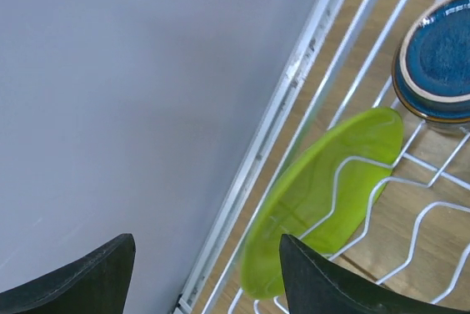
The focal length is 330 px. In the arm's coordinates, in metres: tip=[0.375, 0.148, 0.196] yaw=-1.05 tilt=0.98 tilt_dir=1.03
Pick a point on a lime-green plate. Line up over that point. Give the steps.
Lime-green plate: pixel (298, 200)
Spot straight below the gripper: (247, 231)
Offset right in the image ≈ 0.019 m
Offset up in the image ≈ 0.017 m
Image right, in the arm's axes = (cos(yaw), sin(yaw)) = (cos(-1.05), sin(-1.05)) = (0.498, -0.867)
Image up, in the arm's axes = (-sin(yaw), cos(yaw)) = (0.867, 0.498)
Move = offset right × image right + offset up × image up = 0.019 × (0.498, -0.867) + 0.017 × (0.867, 0.498) = (0.024, -0.008) m
Target = tip + move = (0.375, 0.148) + (0.024, -0.008) = (0.399, 0.140) m
Distance to move = √(0.024² + (-0.008)²) = 0.025 m
Lined up to begin with (within 0.02 m)? 0.025 ≥ 0.02, so no
